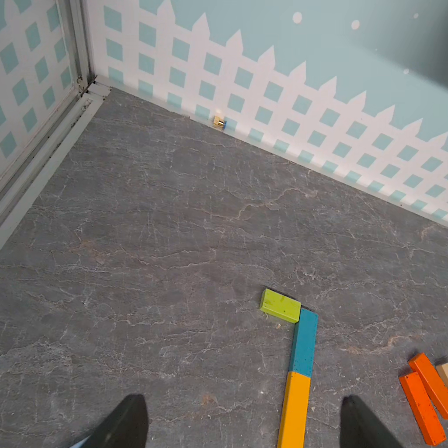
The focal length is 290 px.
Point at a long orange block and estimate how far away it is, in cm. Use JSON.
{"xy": [410, 380], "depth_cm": 45.5}
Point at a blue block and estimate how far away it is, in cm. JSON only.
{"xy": [303, 353], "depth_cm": 41.7}
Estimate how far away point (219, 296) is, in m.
0.431
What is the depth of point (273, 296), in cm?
44.3
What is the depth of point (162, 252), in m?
0.433
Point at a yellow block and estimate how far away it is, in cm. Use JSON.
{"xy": [294, 413], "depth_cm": 37.6}
